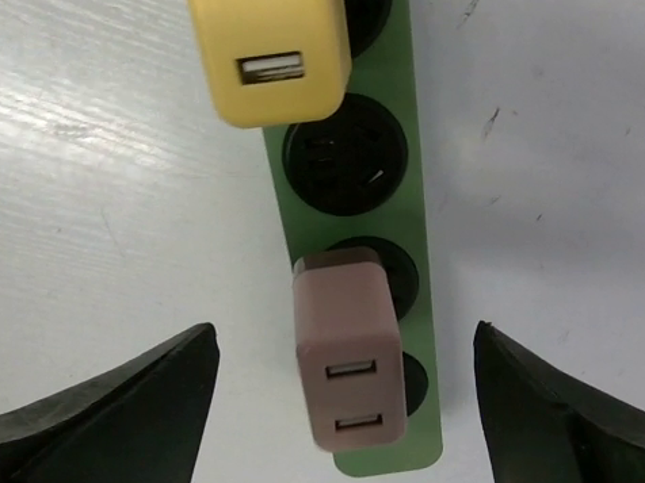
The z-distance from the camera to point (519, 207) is 7.7 in.
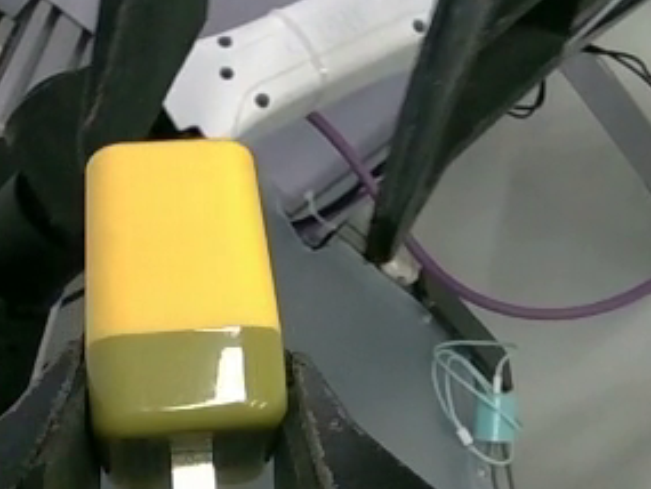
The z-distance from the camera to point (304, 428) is 4.2 in.
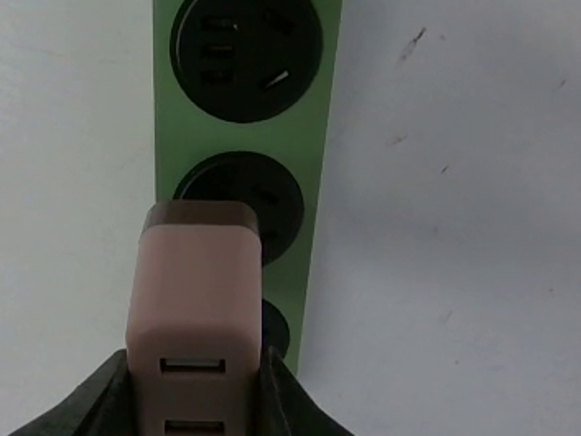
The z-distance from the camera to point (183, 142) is 6.6 in.
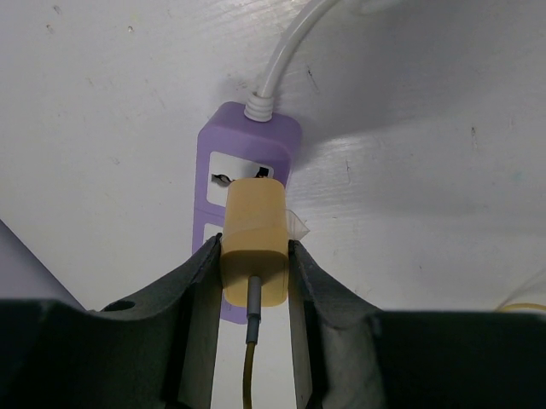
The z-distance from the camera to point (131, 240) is 10.5 in.
